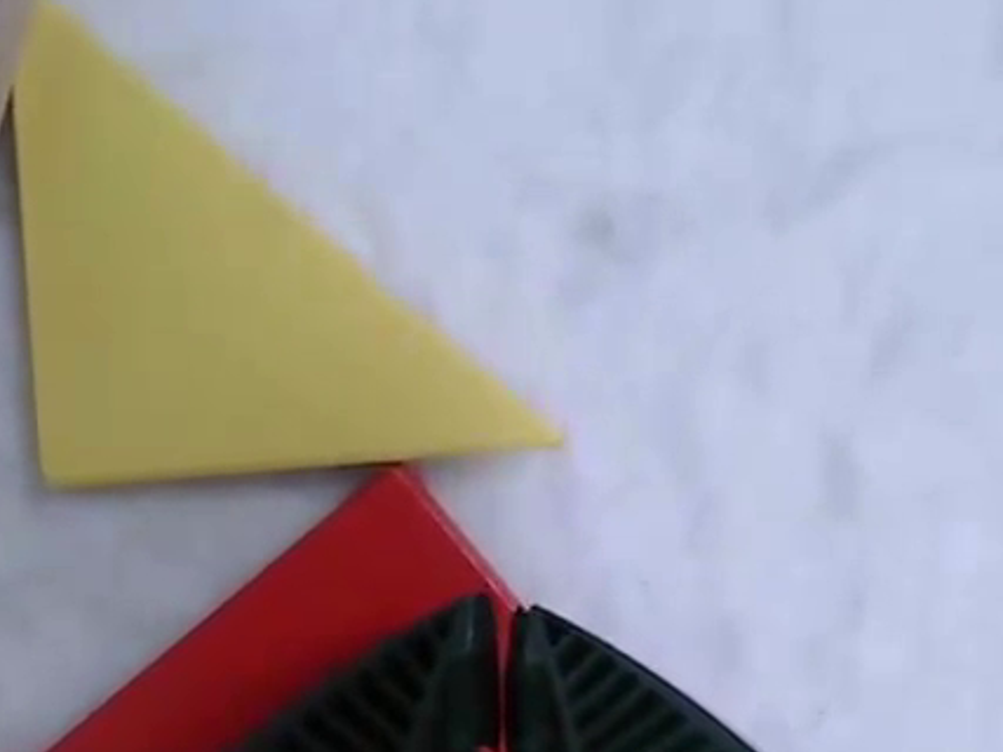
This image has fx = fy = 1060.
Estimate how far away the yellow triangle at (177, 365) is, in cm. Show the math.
Actual span ~ 4.6 cm
Edge pixels: (74, 486), (302, 220)
Apparent span = sqrt((302 - 74)**2 + (486 - 220)**2) = 350 px
Distance from the camera = focal length * actual span / apparent span = 1060 * 4.6 / 350 = 13.9 cm
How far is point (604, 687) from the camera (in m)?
0.11
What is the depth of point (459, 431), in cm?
14.1
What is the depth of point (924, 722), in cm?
14.7
